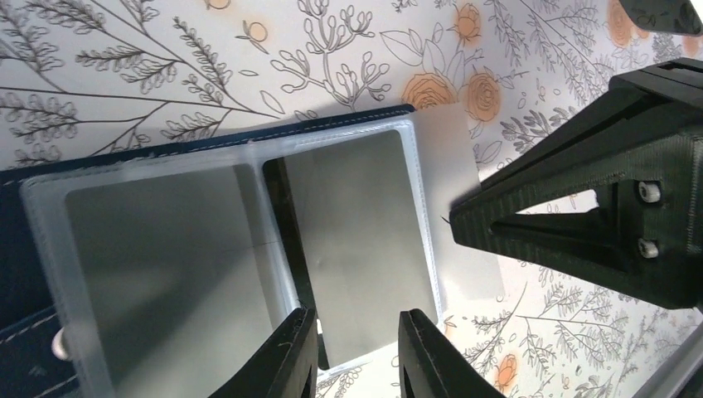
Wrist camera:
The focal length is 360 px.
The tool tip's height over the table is 5cm.
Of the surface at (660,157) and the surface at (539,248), the surface at (660,157) is higher.
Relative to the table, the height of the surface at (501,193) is 5cm.
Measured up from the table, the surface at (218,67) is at 0cm.
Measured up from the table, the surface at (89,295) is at 2cm.
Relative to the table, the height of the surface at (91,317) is 2cm.
